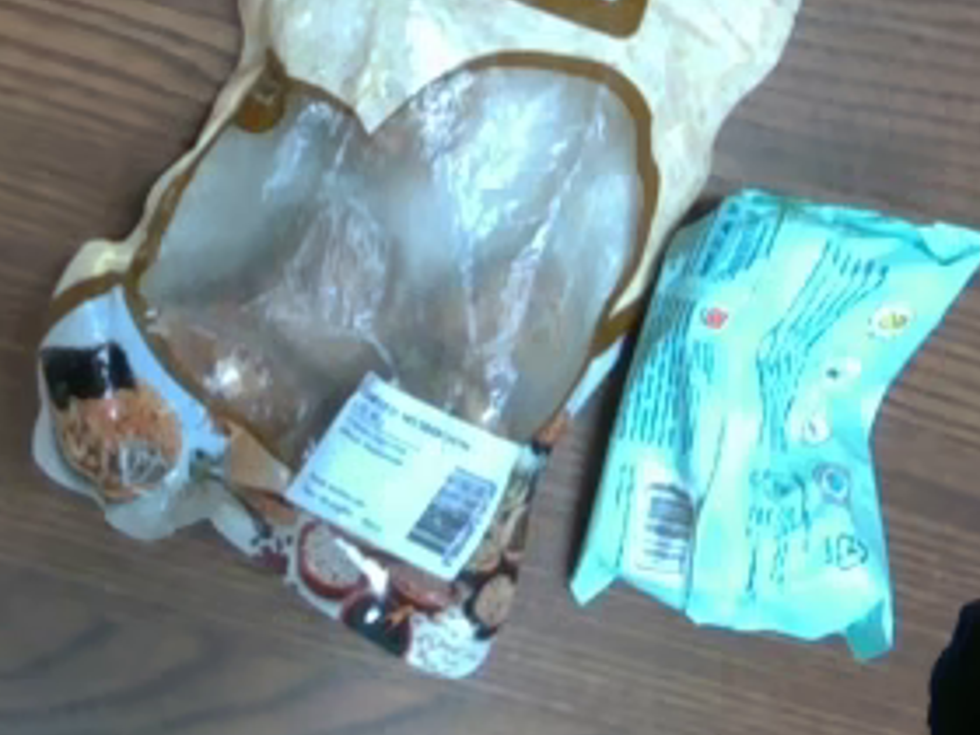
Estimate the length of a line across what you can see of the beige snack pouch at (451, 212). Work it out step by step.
Actual size: about 12.1 cm
Edge pixels: (218, 104), (640, 300)
Size in pixels = sqrt((640 - 218)^2 + (300 - 104)^2) = 465 px
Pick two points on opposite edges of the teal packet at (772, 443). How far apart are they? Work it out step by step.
Actual size: about 11.0 cm
Edge pixels: (728, 625), (830, 207)
Size in pixels = sqrt((830 - 728)^2 + (625 - 207)^2) = 430 px
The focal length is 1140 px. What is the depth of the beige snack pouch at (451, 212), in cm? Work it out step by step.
Distance = focal length * actual size / size in pixels = 1140 * 12.1 / 465 = 29.7 cm
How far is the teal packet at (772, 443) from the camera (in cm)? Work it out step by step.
Distance = focal length * actual size / size in pixels = 1140 * 11.0 / 430 = 29.2 cm
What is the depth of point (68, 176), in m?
0.304
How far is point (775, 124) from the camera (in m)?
0.320
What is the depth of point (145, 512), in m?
0.279
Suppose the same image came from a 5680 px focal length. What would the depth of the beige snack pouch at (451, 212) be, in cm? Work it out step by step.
Distance = focal length * actual size / size in pixels = 5680 * 12.1 / 465 = 147.8 cm
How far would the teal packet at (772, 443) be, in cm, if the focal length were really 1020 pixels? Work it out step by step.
Distance = focal length * actual size / size in pixels = 1020 * 11.0 / 430 = 26.1 cm
